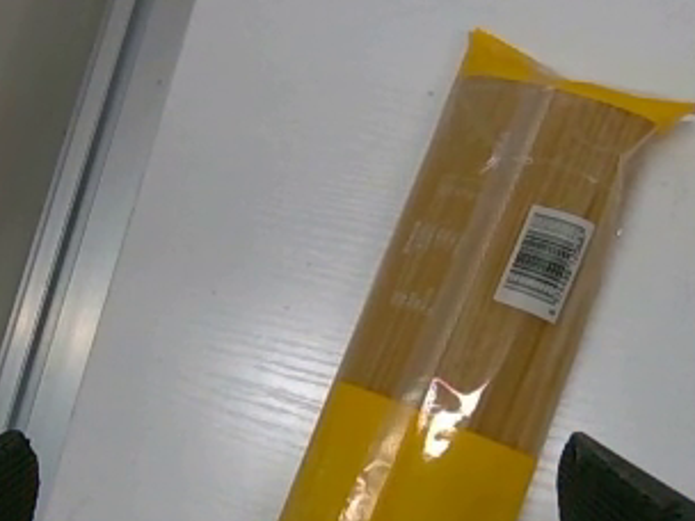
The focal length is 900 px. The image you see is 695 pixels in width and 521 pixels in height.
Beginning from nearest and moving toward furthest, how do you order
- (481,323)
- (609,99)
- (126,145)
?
(481,323), (609,99), (126,145)

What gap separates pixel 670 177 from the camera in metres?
0.35

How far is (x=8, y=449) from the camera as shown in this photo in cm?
13.4

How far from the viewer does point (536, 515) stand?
1.070ft

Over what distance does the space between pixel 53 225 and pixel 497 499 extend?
22.3 cm

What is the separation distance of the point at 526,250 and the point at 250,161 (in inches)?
4.90

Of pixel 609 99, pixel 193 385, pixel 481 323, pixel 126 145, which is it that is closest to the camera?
pixel 481 323

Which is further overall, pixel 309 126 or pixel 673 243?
pixel 309 126

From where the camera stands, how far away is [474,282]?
1.034ft

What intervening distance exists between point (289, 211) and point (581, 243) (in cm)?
11.8

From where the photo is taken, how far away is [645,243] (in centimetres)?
34.8

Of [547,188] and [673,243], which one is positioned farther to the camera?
[673,243]

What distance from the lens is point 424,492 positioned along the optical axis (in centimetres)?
30.0

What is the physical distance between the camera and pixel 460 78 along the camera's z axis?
1.154ft

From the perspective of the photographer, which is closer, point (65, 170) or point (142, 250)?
point (142, 250)

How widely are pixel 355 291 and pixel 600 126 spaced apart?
4.31 inches

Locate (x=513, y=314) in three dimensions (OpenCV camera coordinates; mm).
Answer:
(57, 19, 310)

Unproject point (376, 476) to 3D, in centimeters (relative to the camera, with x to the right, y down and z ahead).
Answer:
(1.0, 7.4, 30.3)

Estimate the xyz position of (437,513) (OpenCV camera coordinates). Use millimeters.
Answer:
(31, 86, 299)

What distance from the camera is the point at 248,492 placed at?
13.47 inches

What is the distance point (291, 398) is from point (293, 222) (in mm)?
71

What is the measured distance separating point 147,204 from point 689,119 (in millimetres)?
219

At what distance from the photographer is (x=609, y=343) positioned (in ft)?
1.11
